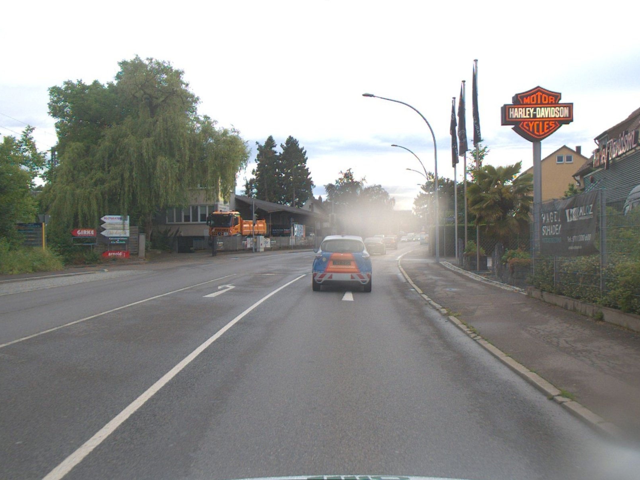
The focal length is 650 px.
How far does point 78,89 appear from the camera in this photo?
5351 centimetres

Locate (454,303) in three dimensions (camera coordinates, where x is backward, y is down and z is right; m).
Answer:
(-14.21, 1.33, 2.96)

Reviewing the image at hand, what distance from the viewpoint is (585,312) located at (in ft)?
37.5

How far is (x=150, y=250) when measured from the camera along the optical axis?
52.3m

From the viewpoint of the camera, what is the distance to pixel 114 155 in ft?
150

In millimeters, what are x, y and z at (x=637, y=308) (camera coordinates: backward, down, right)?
(-9834, 1001, 4841)

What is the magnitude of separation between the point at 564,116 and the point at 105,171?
1417 inches

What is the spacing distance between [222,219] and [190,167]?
9583 millimetres

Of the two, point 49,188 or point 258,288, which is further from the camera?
point 49,188

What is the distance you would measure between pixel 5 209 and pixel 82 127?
2243cm

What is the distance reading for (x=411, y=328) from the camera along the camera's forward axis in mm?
10673

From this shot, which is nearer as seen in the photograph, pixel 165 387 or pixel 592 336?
pixel 165 387

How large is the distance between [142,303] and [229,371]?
7.23 meters

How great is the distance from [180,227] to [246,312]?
52966mm

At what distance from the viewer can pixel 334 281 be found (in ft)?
57.8

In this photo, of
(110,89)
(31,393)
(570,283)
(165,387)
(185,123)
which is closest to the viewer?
(31,393)

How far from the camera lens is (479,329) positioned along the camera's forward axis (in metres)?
10.1

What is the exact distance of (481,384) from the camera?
6.71 meters

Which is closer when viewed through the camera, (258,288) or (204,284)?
(258,288)

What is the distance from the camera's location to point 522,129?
1779 centimetres

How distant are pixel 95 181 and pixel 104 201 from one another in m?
1.56

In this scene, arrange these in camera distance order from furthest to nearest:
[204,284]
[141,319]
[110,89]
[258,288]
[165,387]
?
[110,89], [204,284], [258,288], [141,319], [165,387]

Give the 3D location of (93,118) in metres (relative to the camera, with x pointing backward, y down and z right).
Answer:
(-49.54, -8.88, -17.39)
